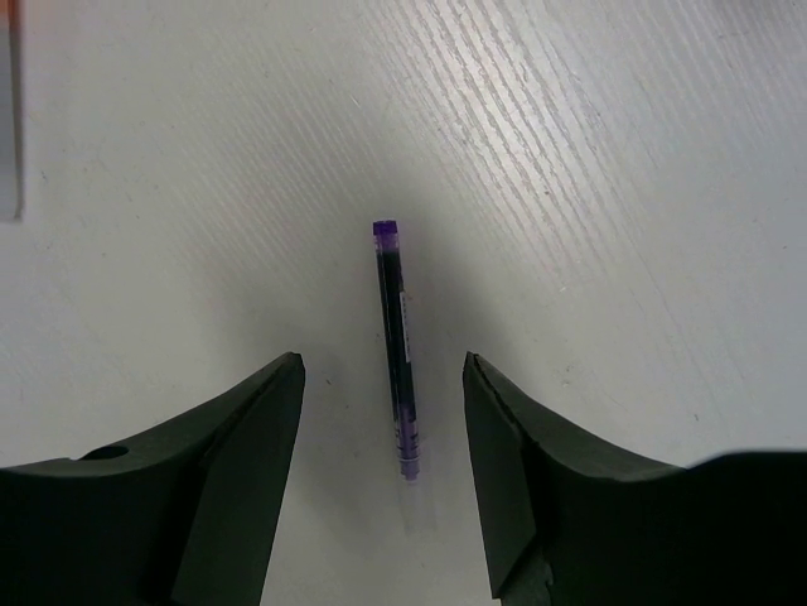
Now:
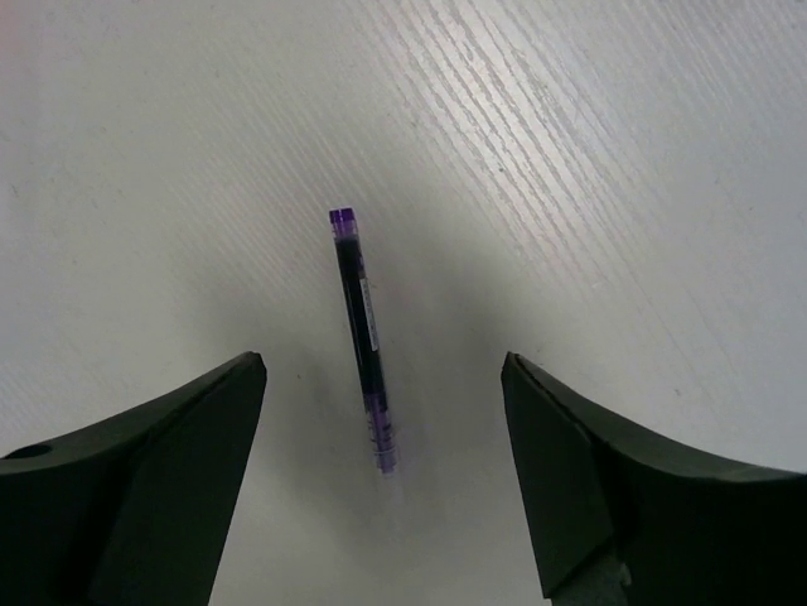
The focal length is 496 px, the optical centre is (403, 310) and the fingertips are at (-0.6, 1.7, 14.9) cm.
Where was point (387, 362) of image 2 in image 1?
[418, 373]
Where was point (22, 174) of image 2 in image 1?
[52, 162]
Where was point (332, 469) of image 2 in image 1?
[356, 473]
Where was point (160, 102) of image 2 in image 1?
[204, 99]
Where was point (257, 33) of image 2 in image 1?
[311, 35]
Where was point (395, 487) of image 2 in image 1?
[418, 494]
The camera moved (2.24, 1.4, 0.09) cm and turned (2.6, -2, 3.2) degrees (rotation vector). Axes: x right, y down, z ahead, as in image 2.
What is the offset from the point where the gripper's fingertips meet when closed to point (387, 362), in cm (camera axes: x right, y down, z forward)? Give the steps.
Match in image 1: (418, 373)
Lens distortion: small
Without the rotation = (418, 373) rotated by (-2.6, 2, -3.2) degrees = (440, 395)
Shift in x = 440 - 387 = 53 px
Pixels from centre = 440 - 403 = 37 px
Depth = (focal length * move right - pixels from centre * move ahead) / shift = (496 * 2.24 - 37 * 0.09) / 53 = (1111.04 - 3.33) / 53 = 1107.71 / 53 = 20.9 cm
Right of the camera = (x - centre x) * depth / focal length = (387 - 403) * 20.9 / 496 = -0.7 cm
Down from the camera = (y - centre y) * depth / focal length = (362 - 310) * 20.9 / 496 = 2.2 cm
From the fingertips = (right, down, depth) - fingertips = (-0.7, 2.2, 20.9) - (-0.6, 1.7, 14.9) = (-0.1, 0.5, 6.0) cm
Between the fingers? no
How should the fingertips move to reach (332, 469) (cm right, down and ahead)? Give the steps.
Match in image 1: (356, 473)
Lens distortion: small
Without the rotation = (356, 473) rotated by (-2.6, 2, -3.2) degrees = (383, 500)
Shift in x = 383 - 332 = 51 px
Pixels from centre = 383 - 403 = -20 px
Depth = (focal length * move right - pixels from centre * move ahead) / shift = (496 * 2.24 - (-20) * 0.09) / 51 = (1111.04 - (-1.8)) / 51 = 1112.84 / 51 = 21.8 cm
Right of the camera = (x - centre x) * depth / focal length = (332 - 403) * 21.8 / 496 = -3.1 cm
Down from the camera = (y - centre y) * depth / focal length = (469 - 310) * 21.8 / 496 = 7.0 cm
From the fingertips = (right, down, depth) - fingertips = (-3.1, 7.0, 21.8) - (-0.6, 1.7, 14.9) = (-2.5, 5.3, 6.9) cm
Between the fingers? no
